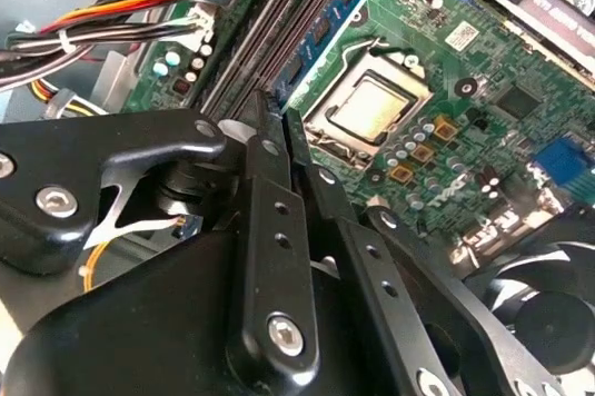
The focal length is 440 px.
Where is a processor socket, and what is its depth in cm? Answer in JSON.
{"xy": [376, 96], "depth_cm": 23.9}
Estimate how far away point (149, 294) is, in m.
0.070
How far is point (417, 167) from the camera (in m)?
0.271
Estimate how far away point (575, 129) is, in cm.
24.7
